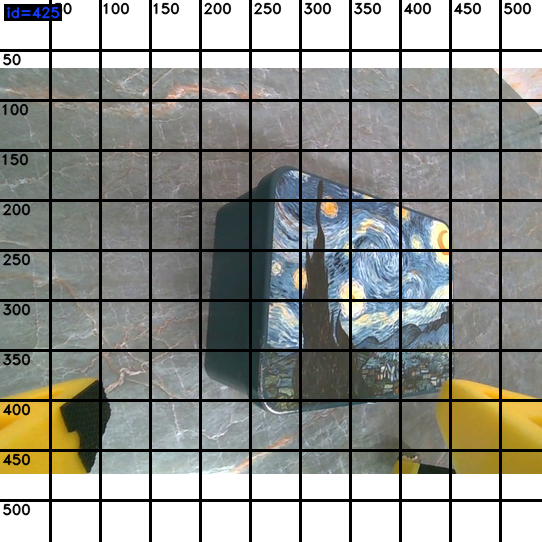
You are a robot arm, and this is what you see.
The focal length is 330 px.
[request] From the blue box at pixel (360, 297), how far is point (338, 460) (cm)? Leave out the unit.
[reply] 16.1
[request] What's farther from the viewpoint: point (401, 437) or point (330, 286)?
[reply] point (401, 437)
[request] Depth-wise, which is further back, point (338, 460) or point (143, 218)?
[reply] point (338, 460)
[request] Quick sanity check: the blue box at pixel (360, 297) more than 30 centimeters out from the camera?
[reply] No.
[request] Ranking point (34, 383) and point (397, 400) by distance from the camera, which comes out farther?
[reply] point (397, 400)
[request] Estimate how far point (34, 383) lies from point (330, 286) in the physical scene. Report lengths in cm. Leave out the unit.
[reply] 16.4
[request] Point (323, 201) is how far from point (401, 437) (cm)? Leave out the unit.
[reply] 26.2
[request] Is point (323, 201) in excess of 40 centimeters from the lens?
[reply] No.
